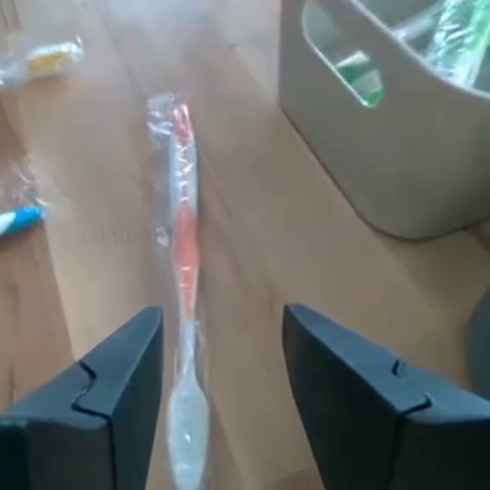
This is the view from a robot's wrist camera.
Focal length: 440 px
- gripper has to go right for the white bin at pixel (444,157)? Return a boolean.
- True
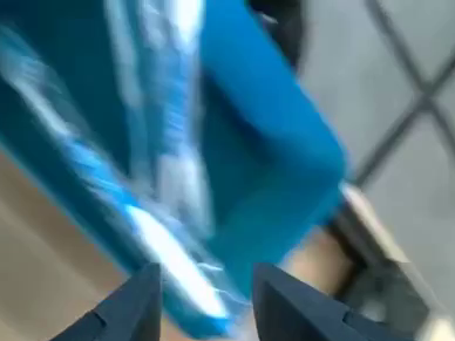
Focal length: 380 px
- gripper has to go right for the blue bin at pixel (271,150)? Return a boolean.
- True
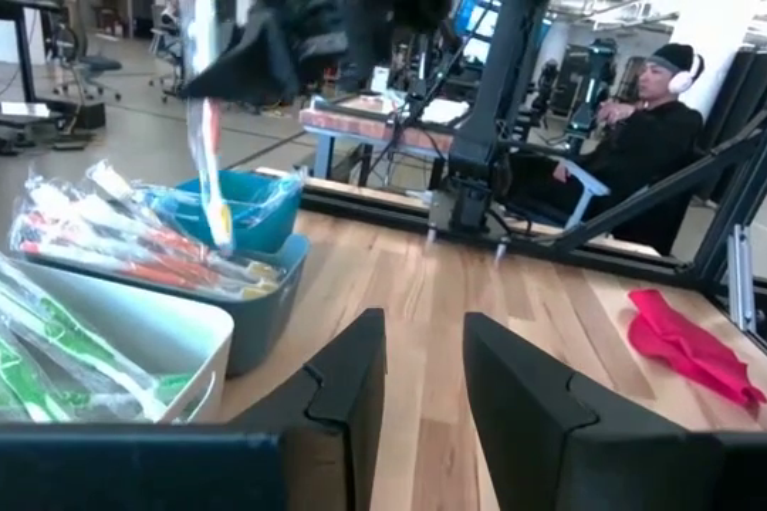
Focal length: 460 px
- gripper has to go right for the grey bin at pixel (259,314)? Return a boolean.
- False
